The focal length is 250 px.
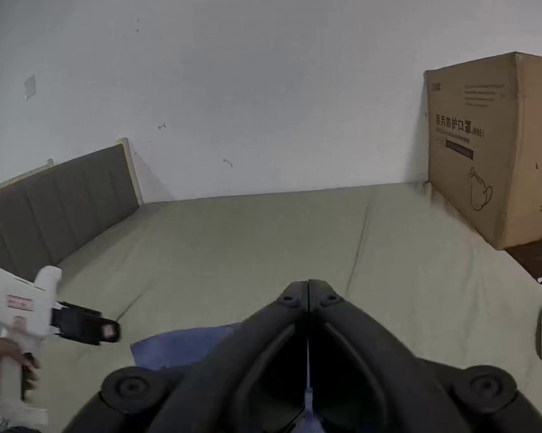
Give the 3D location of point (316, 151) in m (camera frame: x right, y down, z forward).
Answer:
(0.195, -0.284, 1.064)

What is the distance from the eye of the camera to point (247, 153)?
113.1cm

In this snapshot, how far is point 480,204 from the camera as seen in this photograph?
562 millimetres

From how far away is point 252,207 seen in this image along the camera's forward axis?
1053 millimetres

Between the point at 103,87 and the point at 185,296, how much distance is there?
1.292 m

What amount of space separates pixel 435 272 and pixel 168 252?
2.508 ft

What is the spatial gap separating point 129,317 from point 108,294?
142 millimetres

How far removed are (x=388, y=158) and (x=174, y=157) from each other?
1.036m

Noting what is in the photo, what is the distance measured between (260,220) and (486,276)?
2.369 ft

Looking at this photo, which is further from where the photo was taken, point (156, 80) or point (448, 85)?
point (156, 80)

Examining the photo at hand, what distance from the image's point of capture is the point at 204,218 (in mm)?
1010

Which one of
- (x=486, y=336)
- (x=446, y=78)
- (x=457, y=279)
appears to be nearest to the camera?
(x=486, y=336)

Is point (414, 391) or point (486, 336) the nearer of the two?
point (414, 391)

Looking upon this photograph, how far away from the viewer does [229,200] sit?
1.177 m

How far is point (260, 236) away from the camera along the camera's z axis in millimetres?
808

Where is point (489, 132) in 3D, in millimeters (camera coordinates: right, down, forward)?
(565, -202, 465)

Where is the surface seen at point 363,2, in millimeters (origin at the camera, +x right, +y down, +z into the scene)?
(361, -875, 736)

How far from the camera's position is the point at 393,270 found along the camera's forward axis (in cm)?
53.1

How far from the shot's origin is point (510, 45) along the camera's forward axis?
2.012ft

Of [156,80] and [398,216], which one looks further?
[156,80]

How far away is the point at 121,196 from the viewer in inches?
47.05

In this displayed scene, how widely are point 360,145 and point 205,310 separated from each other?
34.71 inches

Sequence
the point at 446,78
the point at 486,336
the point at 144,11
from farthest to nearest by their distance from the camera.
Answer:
1. the point at 144,11
2. the point at 446,78
3. the point at 486,336
